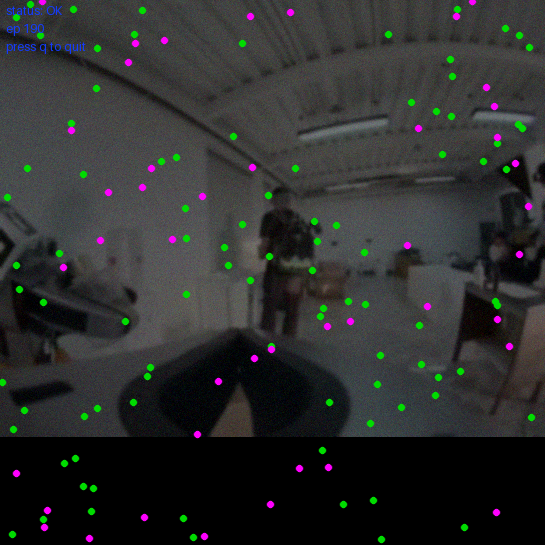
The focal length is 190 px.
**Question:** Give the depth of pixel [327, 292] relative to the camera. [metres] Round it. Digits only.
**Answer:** 3.9

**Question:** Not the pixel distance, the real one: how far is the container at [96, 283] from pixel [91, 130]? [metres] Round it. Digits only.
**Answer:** 1.8

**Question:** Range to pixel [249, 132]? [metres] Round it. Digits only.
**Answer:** 3.2

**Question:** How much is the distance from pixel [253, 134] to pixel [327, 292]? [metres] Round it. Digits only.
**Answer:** 3.4

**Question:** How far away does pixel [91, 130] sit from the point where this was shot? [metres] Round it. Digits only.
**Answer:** 1.1

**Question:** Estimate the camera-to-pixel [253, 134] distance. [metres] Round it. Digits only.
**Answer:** 3.2

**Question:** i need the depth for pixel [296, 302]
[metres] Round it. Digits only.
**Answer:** 1.9

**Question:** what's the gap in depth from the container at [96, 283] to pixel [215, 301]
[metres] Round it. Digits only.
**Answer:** 1.8

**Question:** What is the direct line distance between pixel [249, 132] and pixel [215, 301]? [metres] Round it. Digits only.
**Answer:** 2.7

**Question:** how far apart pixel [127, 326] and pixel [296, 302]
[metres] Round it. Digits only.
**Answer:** 2.0

